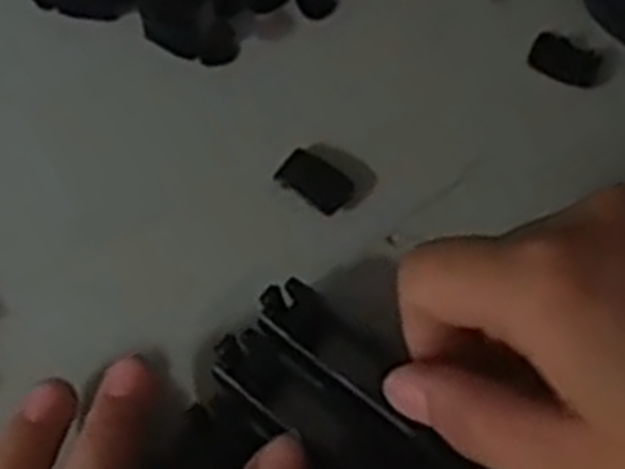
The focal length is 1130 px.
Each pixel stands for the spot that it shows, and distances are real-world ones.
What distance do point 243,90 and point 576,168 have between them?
3.92 inches

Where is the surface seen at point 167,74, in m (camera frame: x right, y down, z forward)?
(-0.042, -0.046, 0.328)

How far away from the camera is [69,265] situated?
309mm

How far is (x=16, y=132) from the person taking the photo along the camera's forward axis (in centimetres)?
32.1

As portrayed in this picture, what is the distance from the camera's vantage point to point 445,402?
10.30 inches

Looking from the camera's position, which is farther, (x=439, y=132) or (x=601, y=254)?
(x=439, y=132)

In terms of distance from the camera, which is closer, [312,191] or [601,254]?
[601,254]

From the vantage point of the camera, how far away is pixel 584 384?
9.06 inches

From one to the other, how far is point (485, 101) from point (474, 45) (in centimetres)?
1.9

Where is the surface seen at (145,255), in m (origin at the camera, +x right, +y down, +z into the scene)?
(-0.046, 0.006, 0.311)

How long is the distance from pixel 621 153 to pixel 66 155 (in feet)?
0.525

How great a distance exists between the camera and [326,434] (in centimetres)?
28.9

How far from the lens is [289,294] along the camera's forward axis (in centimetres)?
29.7

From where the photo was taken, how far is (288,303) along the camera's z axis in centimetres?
29.7

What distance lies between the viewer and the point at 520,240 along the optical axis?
0.773 feet

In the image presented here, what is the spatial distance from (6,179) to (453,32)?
0.450ft

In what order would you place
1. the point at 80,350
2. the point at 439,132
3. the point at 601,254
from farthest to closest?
the point at 439,132 → the point at 80,350 → the point at 601,254

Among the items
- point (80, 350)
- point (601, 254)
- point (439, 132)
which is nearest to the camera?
point (601, 254)

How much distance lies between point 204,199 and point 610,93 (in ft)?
0.408

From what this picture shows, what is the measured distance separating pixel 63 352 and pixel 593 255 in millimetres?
142

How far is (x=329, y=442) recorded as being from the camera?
0.288 m

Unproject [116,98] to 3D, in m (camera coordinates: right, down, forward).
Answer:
(-0.056, -0.039, 0.326)
